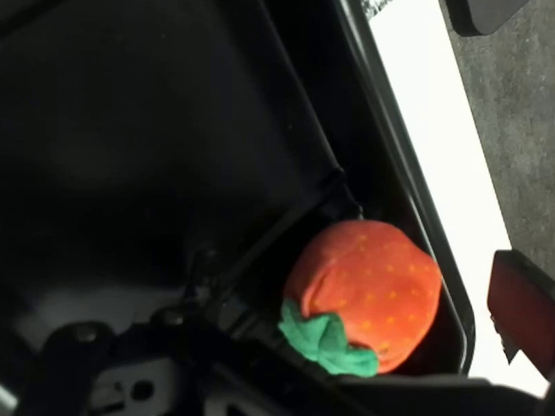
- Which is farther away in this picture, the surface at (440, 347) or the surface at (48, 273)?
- The surface at (440, 347)
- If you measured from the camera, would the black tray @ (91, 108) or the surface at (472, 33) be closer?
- The black tray @ (91, 108)
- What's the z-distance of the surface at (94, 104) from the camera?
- 0.141 m
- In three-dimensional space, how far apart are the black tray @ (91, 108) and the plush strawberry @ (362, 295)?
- 0.100 m
